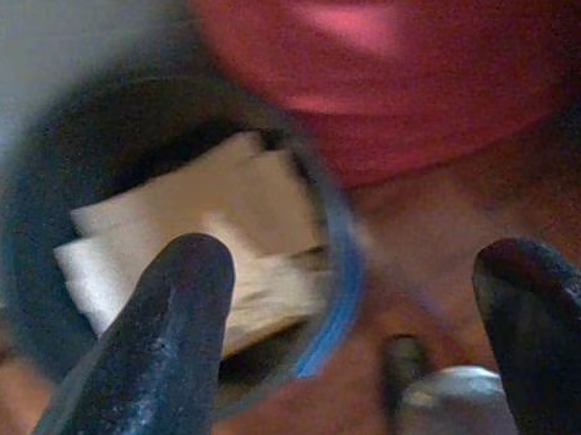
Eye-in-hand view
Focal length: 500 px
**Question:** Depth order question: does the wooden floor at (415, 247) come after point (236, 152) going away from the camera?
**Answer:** Yes.

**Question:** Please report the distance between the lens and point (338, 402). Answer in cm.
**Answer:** The camera is 61.1 cm from point (338, 402).

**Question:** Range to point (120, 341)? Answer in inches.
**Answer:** Depth: 2.6 in.

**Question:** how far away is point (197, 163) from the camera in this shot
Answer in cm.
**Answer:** It's 47.9 cm away.

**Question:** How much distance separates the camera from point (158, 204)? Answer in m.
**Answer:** 0.492 m or so.

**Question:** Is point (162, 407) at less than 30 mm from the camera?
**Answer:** No.

